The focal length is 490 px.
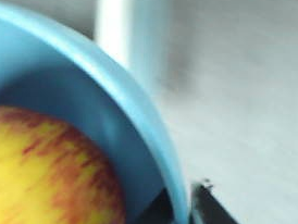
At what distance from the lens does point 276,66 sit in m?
0.28

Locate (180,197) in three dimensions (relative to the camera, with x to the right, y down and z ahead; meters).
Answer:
(0.007, 0.019, 0.109)

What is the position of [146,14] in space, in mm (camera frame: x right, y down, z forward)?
(-2, -61, 305)

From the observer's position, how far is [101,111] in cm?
14.6

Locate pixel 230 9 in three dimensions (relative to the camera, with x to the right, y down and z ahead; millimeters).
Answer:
(48, -61, 287)

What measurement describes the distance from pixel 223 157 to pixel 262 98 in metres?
0.04

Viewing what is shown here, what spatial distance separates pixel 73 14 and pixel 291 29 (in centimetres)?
13.8

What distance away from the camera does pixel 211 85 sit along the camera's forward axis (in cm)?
29.5

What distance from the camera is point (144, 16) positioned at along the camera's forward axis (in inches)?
12.01

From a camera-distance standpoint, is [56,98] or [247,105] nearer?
[56,98]

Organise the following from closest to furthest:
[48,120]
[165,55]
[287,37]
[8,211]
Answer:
[8,211] < [48,120] < [287,37] < [165,55]

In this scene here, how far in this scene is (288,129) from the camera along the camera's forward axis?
283mm

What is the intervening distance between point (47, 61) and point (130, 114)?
0.05 metres

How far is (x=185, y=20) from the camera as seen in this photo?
297 mm

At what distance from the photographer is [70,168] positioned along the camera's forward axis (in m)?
0.13

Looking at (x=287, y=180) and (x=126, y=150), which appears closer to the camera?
(x=126, y=150)

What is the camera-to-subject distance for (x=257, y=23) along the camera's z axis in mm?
283

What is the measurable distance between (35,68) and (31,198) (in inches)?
1.71

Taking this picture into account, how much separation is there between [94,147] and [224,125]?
165 mm

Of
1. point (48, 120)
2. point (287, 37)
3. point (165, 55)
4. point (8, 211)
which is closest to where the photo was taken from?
point (8, 211)

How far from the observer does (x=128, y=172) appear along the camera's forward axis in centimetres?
14.6

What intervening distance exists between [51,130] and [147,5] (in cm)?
18.5
